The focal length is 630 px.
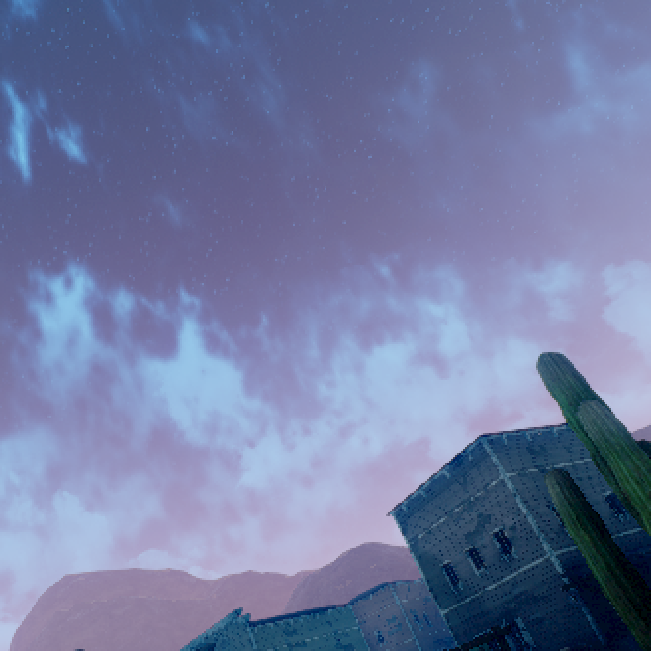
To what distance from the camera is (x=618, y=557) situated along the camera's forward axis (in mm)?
6504

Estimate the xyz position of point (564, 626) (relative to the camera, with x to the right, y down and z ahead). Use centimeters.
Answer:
(1026, 1336, 2764)

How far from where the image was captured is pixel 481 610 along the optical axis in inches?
1223

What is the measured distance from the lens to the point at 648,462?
608 cm

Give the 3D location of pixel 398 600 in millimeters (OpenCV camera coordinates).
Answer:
(7782, 30477, 66912)

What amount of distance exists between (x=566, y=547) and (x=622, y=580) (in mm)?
25241

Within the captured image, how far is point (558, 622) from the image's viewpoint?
27.9 metres

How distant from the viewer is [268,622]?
1938 inches

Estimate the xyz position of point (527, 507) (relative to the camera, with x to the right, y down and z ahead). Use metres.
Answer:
(9.01, 8.66, 29.69)

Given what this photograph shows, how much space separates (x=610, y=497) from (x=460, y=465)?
7.66 meters

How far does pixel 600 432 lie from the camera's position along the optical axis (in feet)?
20.7

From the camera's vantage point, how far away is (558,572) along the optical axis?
2803 cm

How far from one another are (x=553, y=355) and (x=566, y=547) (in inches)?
990

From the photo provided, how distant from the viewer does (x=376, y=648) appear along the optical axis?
6672 cm

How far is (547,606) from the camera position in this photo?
93.0ft

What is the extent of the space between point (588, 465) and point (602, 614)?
847 centimetres
